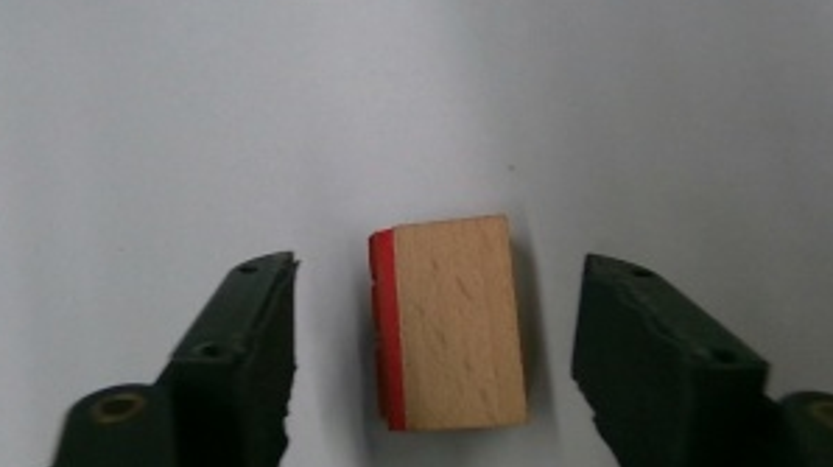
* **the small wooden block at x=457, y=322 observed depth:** 10.4 centimeters
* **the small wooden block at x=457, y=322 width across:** 2.4 centimeters
